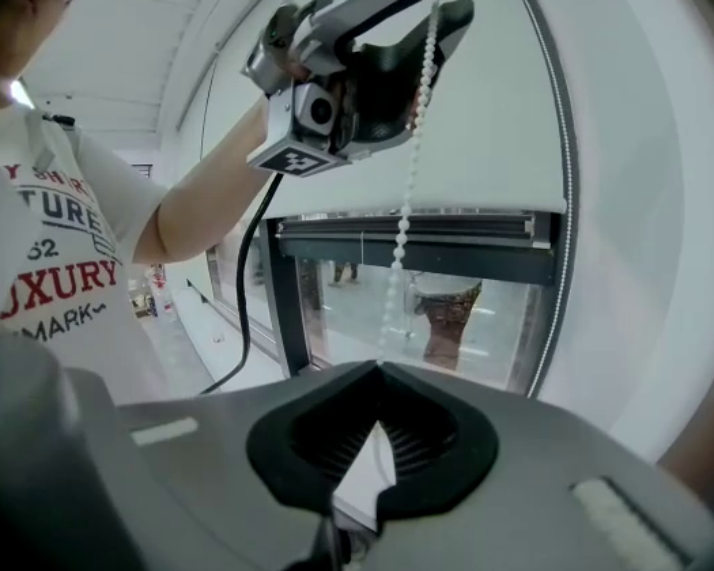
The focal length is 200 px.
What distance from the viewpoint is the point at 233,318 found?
1.561m

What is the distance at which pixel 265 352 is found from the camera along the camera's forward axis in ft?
3.875

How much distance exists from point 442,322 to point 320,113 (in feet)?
1.717

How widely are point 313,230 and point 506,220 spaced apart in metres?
0.518

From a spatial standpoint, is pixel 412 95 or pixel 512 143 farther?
pixel 512 143

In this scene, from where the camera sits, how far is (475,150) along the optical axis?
0.907ft

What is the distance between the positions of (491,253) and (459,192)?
5.30 inches

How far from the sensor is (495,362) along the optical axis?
463mm

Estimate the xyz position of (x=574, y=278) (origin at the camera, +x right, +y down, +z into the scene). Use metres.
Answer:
(0.349, -0.002, 0.226)

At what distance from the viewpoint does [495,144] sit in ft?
0.834

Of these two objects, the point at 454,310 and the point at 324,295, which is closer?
the point at 454,310

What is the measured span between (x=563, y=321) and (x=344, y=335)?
0.700 metres

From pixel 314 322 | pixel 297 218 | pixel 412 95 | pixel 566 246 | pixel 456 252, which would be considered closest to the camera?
pixel 412 95

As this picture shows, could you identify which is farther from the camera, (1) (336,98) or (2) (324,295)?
(2) (324,295)

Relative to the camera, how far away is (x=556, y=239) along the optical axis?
0.253 meters

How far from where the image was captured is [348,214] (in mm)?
526

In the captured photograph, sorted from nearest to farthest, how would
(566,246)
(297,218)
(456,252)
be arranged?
(566,246)
(456,252)
(297,218)

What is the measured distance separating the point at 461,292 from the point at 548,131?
38.2 centimetres

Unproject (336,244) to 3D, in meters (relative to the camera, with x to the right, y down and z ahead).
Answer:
(-0.059, -0.118, 0.577)

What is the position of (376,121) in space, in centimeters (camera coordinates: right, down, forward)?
(1.1, -12.2, 12.5)

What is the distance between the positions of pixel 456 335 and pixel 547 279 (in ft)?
0.897

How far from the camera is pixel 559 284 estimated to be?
262 mm

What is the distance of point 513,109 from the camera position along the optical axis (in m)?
0.210
